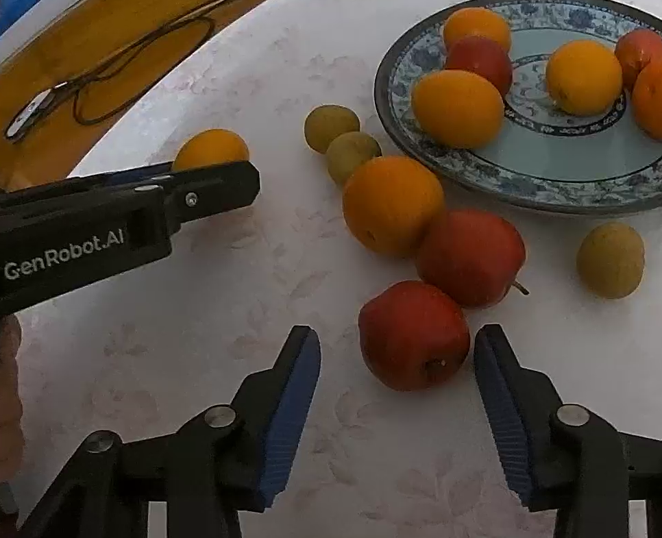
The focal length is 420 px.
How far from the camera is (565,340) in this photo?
0.383ft

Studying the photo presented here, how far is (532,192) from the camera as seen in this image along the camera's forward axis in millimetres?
137

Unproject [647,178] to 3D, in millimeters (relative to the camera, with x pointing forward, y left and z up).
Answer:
(124, -119, 32)

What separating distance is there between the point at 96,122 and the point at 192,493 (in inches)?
15.72

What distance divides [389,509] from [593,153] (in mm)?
152

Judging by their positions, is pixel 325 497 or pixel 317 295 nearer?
pixel 325 497

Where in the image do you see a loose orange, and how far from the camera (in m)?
[393,203], 0.131 m

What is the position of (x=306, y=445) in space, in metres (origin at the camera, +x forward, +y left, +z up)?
(0.129, 0.009, -0.057)

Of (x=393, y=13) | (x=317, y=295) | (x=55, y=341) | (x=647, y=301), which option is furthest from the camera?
(x=393, y=13)

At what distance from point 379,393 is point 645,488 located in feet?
0.28

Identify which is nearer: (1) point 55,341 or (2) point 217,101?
(1) point 55,341

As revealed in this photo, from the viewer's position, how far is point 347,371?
0.14m

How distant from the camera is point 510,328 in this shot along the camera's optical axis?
0.412 feet

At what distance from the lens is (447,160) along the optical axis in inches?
6.10

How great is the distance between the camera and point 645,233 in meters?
0.12

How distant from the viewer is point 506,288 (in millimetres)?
115

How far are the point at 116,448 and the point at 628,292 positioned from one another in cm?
14.1

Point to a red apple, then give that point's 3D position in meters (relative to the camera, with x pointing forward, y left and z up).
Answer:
(414, 334), at (0.110, -0.022, -0.018)

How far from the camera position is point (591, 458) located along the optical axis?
2.33 inches
